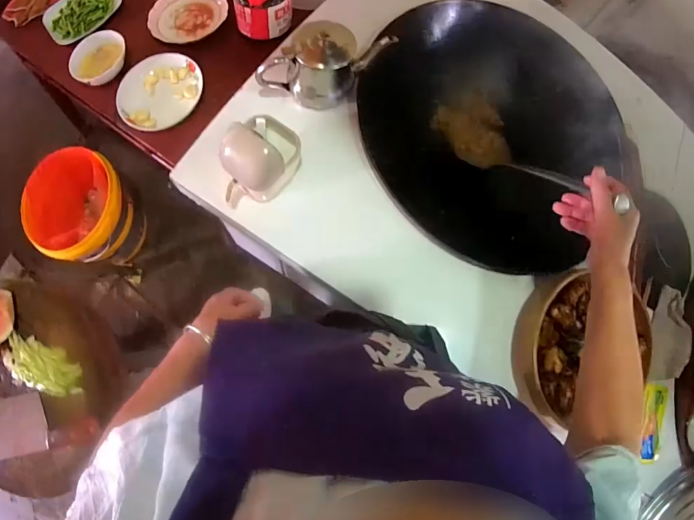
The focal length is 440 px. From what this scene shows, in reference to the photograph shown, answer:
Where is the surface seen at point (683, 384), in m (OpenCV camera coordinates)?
(0.688, 0.244, 0.658)

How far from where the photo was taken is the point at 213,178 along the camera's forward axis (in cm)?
63.2

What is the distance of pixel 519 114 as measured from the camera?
29.86 inches

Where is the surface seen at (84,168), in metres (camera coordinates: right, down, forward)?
(-0.739, -0.267, 1.048)

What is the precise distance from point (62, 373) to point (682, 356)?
112.6cm

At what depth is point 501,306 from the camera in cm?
64.4

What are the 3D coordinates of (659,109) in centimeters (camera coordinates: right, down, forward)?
(76.5, -37.3, 80.8)

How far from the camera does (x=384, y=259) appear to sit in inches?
25.26

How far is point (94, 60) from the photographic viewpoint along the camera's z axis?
2.282 ft

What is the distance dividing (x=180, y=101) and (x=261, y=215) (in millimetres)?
314

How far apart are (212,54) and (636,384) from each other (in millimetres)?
885

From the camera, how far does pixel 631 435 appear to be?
34.6cm

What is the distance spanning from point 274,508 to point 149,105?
0.769m

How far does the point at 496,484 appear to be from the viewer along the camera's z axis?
21.0 cm

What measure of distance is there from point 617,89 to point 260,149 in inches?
31.62

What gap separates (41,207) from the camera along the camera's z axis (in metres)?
0.984

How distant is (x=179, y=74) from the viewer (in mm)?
739
